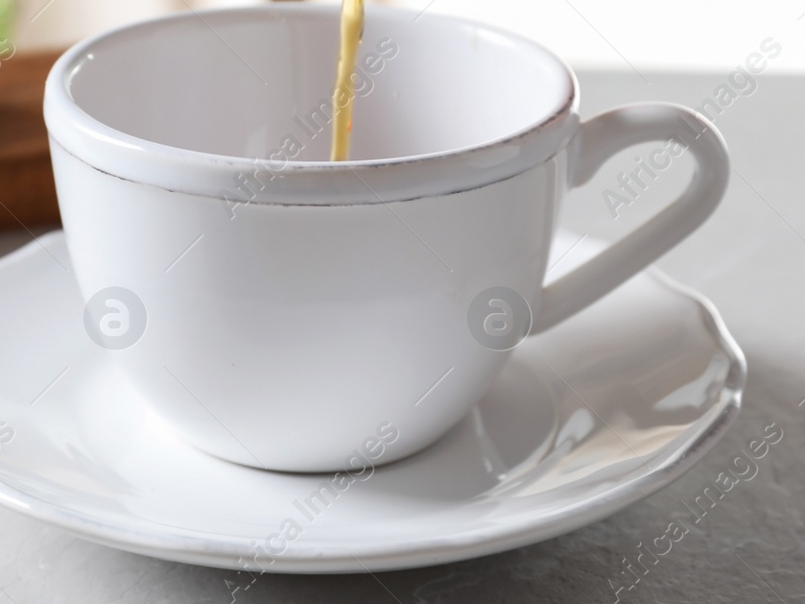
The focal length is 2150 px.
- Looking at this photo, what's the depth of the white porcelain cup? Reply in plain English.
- The scene depth at the white porcelain cup is 356 millimetres.
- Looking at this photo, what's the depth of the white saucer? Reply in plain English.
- The scene depth at the white saucer is 365 millimetres.
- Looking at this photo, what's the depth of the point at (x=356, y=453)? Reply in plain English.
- The scene depth at the point at (x=356, y=453) is 379 millimetres.
